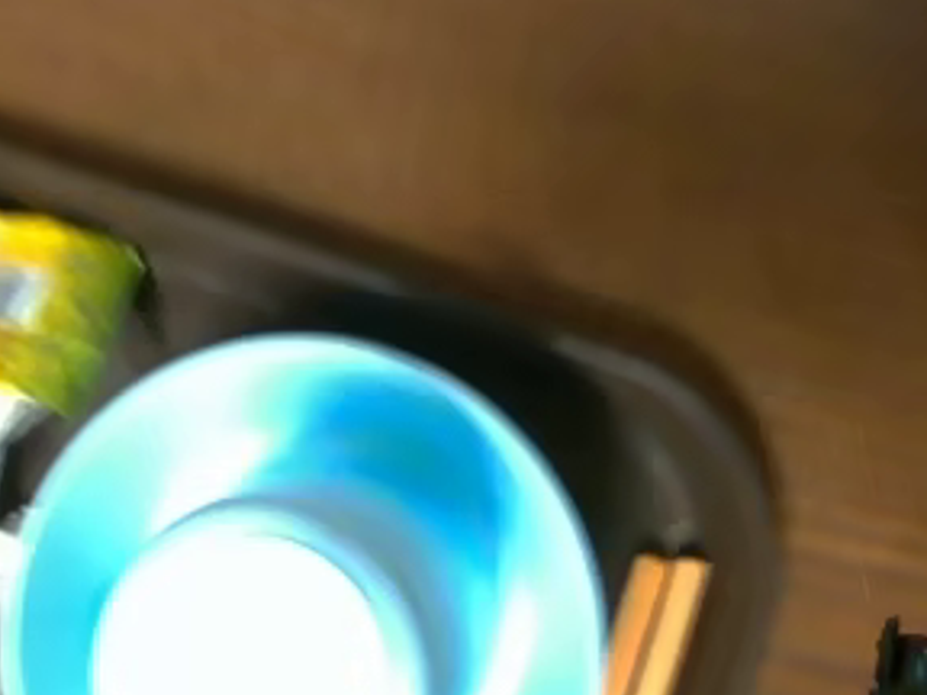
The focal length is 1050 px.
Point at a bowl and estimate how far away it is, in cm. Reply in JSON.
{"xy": [304, 625], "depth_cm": 16.5}
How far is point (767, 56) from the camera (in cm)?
25.8
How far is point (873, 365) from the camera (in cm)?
24.4
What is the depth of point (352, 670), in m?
0.161
